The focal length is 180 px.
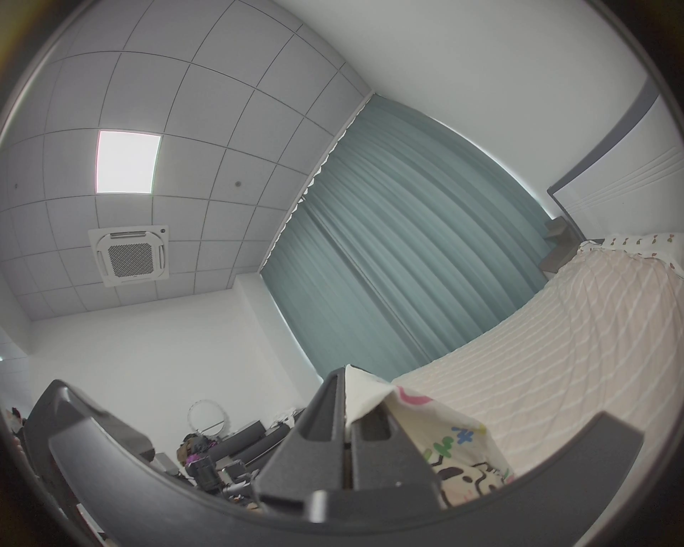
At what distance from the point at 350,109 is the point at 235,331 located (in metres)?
3.53

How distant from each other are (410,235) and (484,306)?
0.94 metres

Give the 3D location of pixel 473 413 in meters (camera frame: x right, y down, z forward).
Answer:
(0.541, 0.573, 0.536)

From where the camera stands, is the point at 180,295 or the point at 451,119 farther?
the point at 180,295

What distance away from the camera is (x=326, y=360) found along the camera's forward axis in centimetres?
251.5

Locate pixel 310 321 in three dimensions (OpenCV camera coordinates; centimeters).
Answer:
(-46.0, 69.4, 262.5)

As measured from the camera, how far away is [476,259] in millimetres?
1372

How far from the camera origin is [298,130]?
1652 mm

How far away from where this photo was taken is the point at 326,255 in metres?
2.32

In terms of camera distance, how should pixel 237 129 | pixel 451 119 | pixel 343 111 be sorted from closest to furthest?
pixel 451 119, pixel 237 129, pixel 343 111

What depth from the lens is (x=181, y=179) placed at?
1.28 metres

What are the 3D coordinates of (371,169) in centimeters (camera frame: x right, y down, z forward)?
(32.7, -112.6, 183.2)

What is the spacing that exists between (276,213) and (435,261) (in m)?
2.14

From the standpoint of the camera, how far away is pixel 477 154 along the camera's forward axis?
120.7 cm

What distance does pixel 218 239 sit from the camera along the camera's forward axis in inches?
85.43

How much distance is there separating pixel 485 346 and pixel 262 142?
2.56 m

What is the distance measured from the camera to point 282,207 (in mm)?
2450

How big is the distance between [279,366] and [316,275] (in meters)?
1.44

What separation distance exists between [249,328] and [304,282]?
4.263 ft

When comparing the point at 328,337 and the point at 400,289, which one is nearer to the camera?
the point at 400,289

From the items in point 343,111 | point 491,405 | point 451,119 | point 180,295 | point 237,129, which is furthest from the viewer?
point 180,295

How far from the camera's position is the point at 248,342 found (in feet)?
8.77

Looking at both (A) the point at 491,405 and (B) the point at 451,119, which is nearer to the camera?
(A) the point at 491,405
